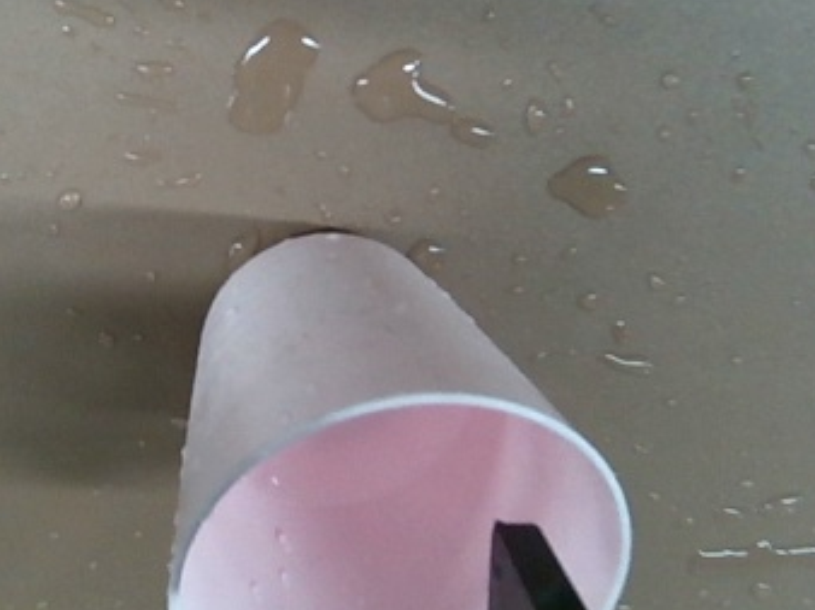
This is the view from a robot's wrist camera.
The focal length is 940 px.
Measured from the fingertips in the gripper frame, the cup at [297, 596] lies 1.5 cm right, 1.8 cm down and 2.7 cm forward.
